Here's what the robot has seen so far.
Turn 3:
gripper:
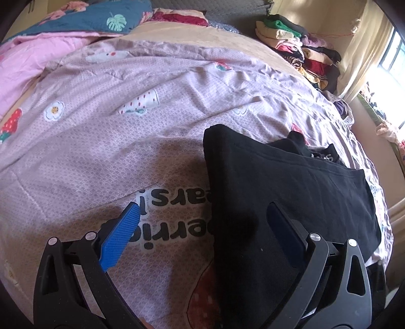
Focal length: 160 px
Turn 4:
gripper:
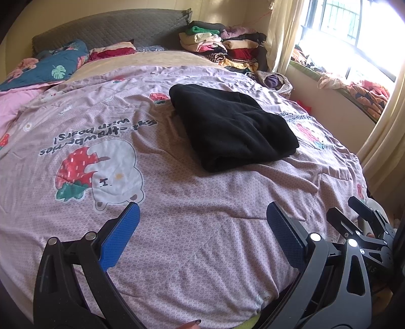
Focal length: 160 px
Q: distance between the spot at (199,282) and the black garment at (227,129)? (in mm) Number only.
202
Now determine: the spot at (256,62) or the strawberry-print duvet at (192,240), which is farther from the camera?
spot at (256,62)
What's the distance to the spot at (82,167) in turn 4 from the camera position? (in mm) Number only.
196
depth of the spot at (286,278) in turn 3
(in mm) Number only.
93
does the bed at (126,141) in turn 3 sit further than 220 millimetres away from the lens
No.
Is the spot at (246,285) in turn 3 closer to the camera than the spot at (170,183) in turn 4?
Yes.
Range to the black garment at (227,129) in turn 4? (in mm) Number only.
224
